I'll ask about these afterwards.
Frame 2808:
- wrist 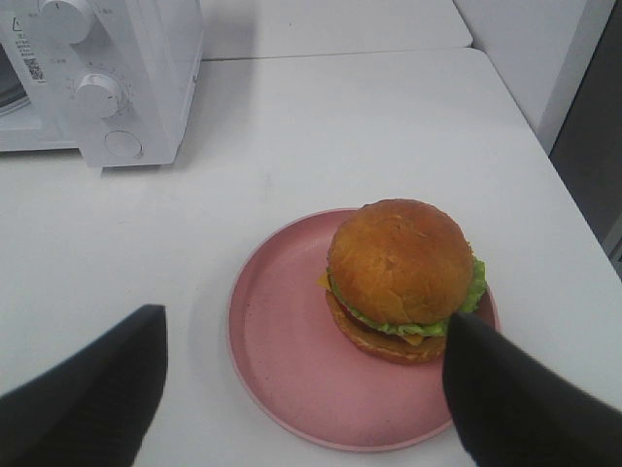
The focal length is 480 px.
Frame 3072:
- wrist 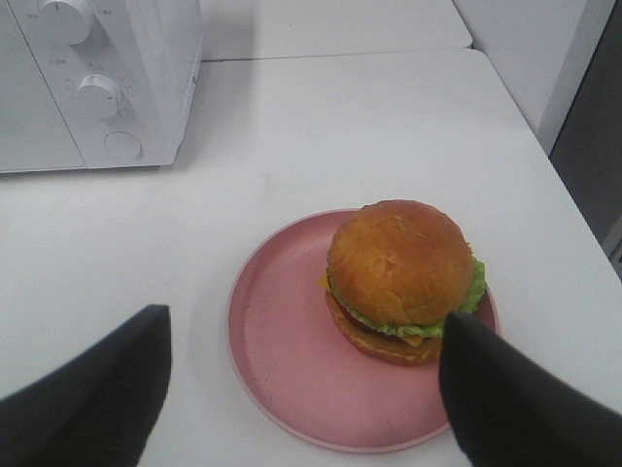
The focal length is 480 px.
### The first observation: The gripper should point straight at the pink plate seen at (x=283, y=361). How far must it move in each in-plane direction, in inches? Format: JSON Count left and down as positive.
{"left_in": 0.7, "down_in": 6.1}

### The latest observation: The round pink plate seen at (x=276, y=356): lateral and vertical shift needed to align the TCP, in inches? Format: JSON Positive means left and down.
{"left_in": 0.9, "down_in": 6.0}

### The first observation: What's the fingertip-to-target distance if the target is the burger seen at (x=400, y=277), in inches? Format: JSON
{"result_in": 7.5}

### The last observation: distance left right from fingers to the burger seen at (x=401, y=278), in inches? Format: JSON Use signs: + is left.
{"left_in": -2.3}

